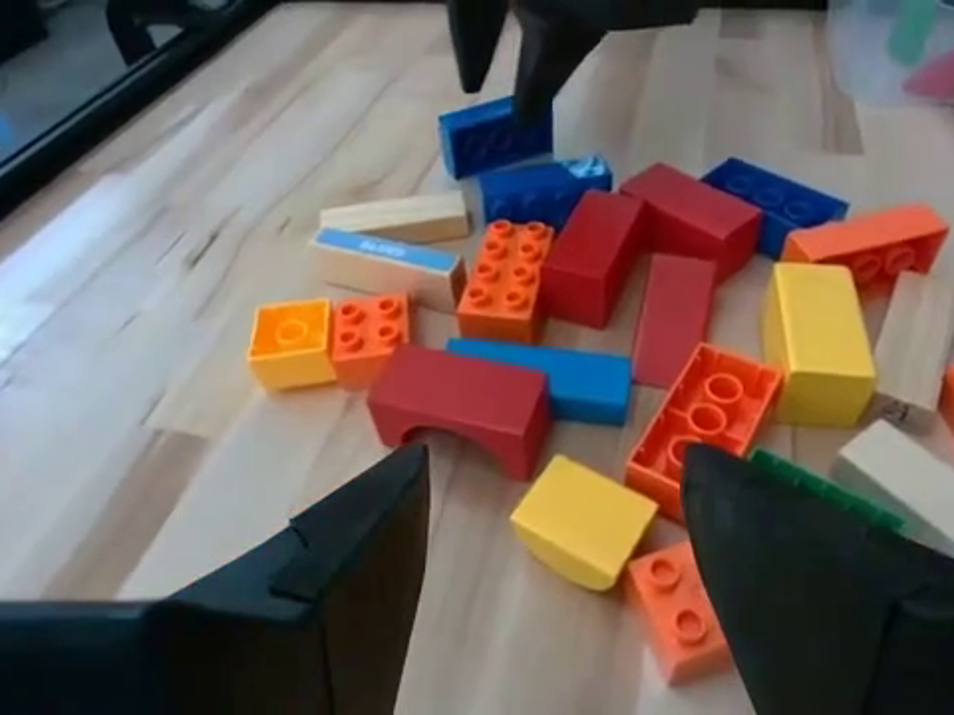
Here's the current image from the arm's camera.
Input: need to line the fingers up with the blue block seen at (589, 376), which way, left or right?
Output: Right.
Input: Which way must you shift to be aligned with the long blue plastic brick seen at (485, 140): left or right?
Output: Left.
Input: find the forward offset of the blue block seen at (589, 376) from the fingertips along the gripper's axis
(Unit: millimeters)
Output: 136 mm.
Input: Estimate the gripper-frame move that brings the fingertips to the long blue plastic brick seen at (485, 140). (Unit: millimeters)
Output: Left by 16 mm, up by 50 mm and forward by 262 mm.
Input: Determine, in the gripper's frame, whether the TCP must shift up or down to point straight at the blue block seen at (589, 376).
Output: Down.
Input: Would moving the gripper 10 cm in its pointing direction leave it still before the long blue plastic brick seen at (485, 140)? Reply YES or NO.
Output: YES.
